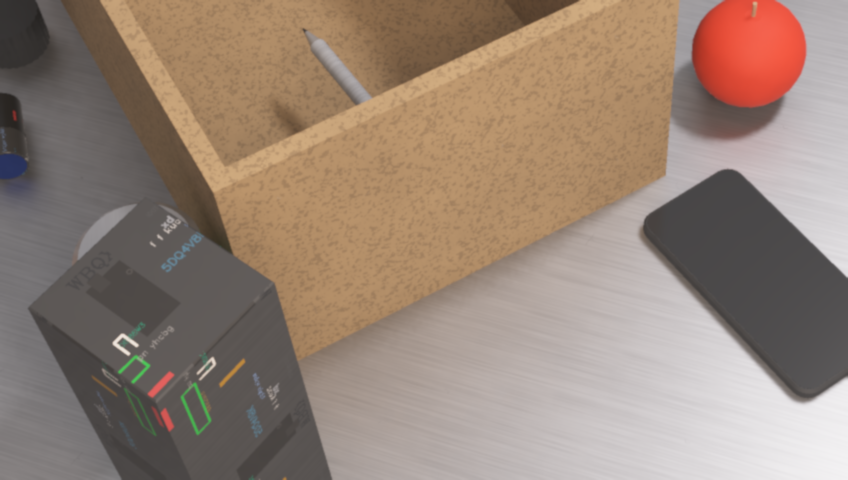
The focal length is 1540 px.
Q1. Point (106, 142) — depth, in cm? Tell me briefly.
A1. 96.5 centimeters, roughly.

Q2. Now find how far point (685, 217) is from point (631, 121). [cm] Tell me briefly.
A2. Estimated: 7.2 centimeters.

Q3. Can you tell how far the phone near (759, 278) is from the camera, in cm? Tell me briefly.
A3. Around 86.0 centimeters.

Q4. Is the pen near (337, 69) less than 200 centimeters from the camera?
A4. Yes.

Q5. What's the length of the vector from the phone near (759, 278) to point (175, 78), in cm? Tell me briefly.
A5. Around 38.9 centimeters, point to point.

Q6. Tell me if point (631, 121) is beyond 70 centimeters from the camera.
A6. Yes.

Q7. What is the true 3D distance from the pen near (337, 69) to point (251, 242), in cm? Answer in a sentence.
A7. The distance is about 18.3 centimeters.

